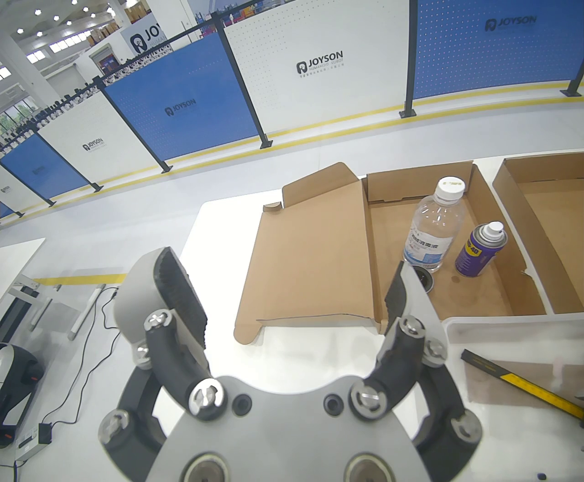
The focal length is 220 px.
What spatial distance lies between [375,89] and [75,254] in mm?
3583

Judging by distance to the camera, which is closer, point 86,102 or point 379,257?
point 379,257

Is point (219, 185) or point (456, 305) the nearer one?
point (456, 305)

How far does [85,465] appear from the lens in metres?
1.00

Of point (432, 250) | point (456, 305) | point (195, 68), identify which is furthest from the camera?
point (195, 68)

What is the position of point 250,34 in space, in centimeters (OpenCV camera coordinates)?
(-31.1, -180.2, 172.2)

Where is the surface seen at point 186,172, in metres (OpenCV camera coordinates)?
(-1.240, -0.956, 2.644)

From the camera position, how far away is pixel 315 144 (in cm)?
216.8

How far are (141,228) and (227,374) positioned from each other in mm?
2342

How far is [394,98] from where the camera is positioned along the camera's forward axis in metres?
2.02

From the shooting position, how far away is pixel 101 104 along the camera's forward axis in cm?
229.1

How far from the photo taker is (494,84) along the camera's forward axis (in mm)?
1751

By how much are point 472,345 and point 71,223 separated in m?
4.21

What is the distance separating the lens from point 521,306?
295mm

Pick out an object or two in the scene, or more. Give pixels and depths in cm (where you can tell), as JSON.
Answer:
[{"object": "blue spray can", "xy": [479, 248], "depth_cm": 30.3}, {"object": "water bottle", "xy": [433, 228]}]

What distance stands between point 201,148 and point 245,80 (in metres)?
1.01

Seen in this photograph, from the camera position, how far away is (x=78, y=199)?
3.32 meters

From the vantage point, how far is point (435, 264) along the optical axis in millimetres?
352
